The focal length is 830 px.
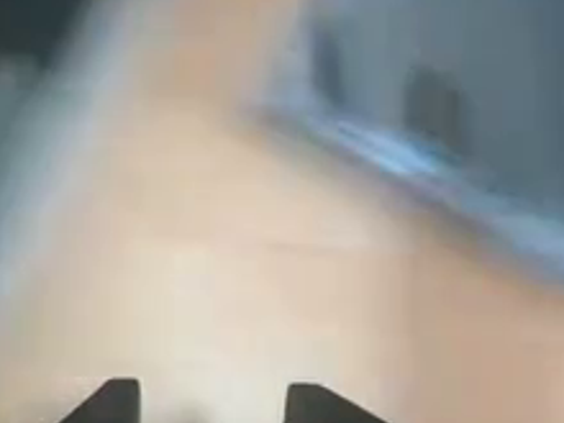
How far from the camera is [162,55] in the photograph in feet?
0.447

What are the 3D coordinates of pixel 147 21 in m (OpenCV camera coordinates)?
(-0.022, -0.031, 0.137)

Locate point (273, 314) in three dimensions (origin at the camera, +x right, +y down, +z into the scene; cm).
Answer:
(-0.2, 1.6, 13.0)

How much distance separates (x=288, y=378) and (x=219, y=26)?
0.058 m

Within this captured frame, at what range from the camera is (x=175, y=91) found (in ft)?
0.443

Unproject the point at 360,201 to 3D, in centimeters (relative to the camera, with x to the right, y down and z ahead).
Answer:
(1.2, -0.1, 14.0)

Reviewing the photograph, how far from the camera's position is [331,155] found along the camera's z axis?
0.461 feet

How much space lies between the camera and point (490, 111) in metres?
0.153

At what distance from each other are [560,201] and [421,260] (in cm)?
2.9

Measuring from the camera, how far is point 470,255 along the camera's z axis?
0.472ft

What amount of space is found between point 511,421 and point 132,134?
0.075m

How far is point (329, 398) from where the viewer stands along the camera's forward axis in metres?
0.101

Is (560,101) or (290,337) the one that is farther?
(560,101)

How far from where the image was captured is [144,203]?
0.420 ft

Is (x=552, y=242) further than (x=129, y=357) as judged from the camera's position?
Yes

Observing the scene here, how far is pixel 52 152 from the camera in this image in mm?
127

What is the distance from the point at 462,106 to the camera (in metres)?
0.152

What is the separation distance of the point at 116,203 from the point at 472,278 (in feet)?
0.195

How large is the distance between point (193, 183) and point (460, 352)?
5.0 cm
